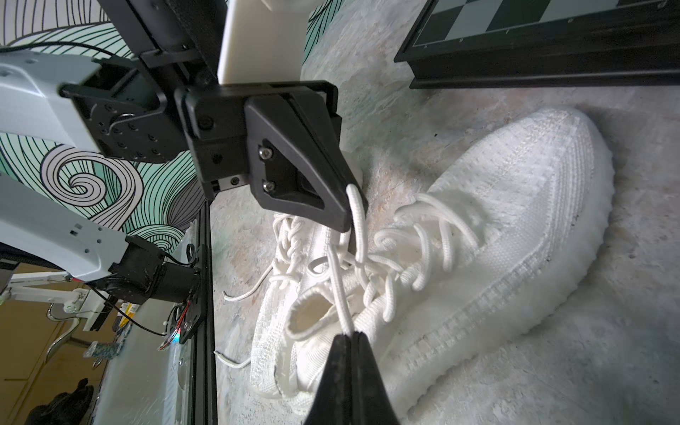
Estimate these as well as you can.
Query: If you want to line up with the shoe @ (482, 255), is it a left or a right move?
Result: right
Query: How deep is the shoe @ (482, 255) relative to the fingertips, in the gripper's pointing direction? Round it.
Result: 4 cm
